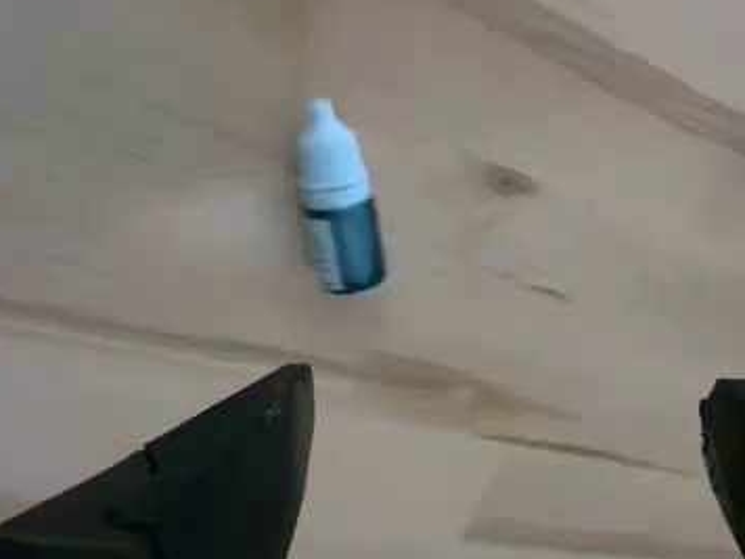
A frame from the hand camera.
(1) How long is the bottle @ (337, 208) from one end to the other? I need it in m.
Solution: That's around 0.052m.
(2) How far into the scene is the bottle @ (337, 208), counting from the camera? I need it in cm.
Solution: I'd estimate 17.6cm.
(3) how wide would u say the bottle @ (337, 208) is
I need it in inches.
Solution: 0.7in wide.
